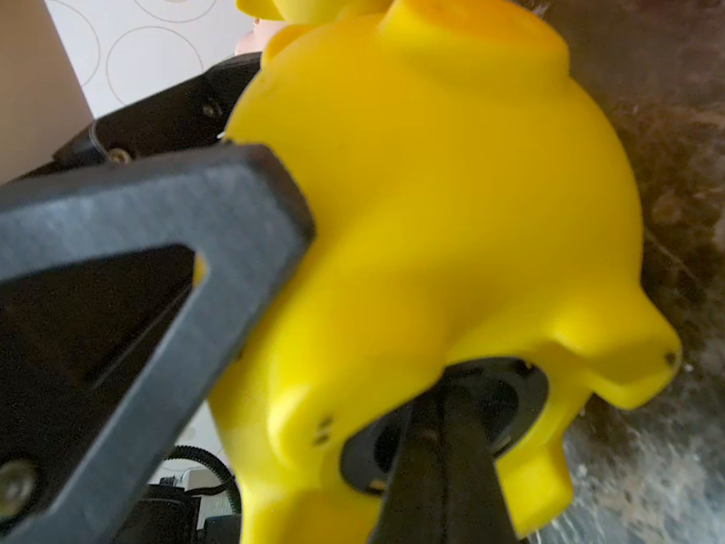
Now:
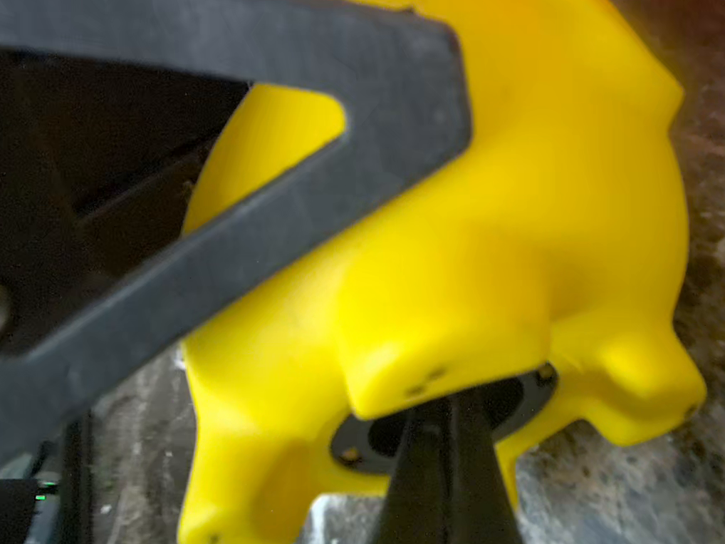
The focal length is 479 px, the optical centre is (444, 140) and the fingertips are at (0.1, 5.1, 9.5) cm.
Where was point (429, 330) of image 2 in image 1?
[301, 391]
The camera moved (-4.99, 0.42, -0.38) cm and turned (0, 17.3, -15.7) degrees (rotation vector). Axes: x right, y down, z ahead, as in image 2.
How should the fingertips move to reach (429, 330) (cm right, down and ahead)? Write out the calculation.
In image 1: (301, 391)
Lens distortion: small
Corrected for the turn = (301, 391) rotated by (0, -17.3, 15.7) degrees = (44, 358)
Parallax in x = 44 - 429 = -385 px
Pixels from centre = 44 - 444 = -400 px
Depth = (focal length * move right - pixels from centre * move ahead) / parallax = (479 * (-4.99) - (-400) * (-0.38)) / (-385) = (-2390.21 - 152) / (-385) = -2542.21 / (-385) = 6.6 cm
Right of the camera ≈ -0.2 cm
Down from the camera ≈ 2.4 cm
From the fingertips = (right, down, depth) - fingertips = (-0.2, 2.4, 6.6) - (0.1, 5.1, 9.5) = (-0.3, -2.7, -2.9) cm
Would the fingertips close on that exact spot? no
